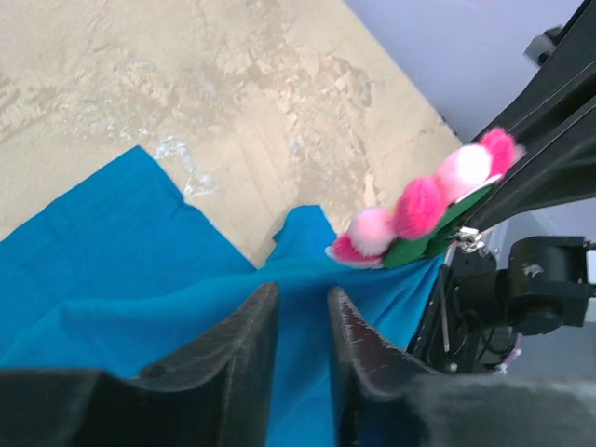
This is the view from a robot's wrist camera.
Relative to the brooch seen at (420, 207), the point at (544, 189) is further back by 3.1 cm.
From the look of it, the point at (272, 196) is 38.2 cm from the camera.
The depth of the point at (289, 124) exceeds that of the point at (100, 113) by 10.0 cm.
The distance from the camera to the point at (104, 58) is 33.3 cm.
The point at (463, 287) sits 45.0 cm from the camera.
The camera sees the point at (269, 168) at a depth of 39.0 cm.
